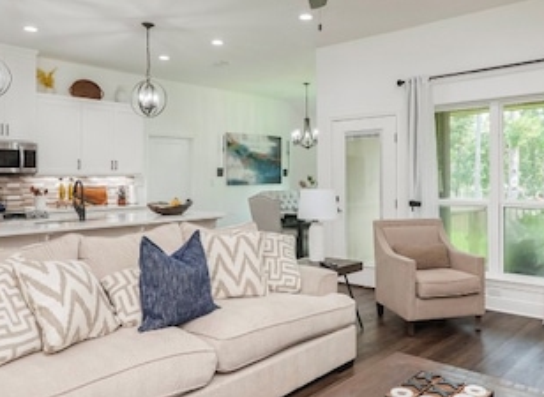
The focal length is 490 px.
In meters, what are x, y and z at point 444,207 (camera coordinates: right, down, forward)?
(1.89, 0.09, 5.18)

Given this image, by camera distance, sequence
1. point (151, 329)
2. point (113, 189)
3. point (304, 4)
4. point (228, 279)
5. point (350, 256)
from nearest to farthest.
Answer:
1. point (151, 329)
2. point (228, 279)
3. point (304, 4)
4. point (350, 256)
5. point (113, 189)

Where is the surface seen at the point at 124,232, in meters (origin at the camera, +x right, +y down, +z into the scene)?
(-1.46, 0.33, 5.01)

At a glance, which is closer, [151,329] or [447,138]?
[151,329]

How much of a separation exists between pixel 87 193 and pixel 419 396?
6.06 m

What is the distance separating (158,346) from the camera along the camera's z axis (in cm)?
242

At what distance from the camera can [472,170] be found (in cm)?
501

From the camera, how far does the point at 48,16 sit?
4.98 meters

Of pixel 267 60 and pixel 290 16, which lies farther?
pixel 267 60

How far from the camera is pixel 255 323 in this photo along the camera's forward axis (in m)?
2.81

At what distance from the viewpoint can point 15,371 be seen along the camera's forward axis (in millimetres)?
2130

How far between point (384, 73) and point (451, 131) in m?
1.03

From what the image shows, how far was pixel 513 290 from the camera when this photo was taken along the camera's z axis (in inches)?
184

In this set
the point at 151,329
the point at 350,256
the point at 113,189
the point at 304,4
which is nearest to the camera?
the point at 151,329

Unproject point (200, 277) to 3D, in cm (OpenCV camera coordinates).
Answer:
(-42, 48, 297)

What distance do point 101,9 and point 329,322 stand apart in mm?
3662

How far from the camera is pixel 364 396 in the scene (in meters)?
2.02

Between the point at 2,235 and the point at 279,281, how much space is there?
2.32 m

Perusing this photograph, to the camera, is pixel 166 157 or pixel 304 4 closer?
pixel 304 4

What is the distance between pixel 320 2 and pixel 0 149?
15.5 ft

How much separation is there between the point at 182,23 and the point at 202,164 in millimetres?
3529

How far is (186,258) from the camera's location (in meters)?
3.01

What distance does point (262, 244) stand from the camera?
3657 millimetres
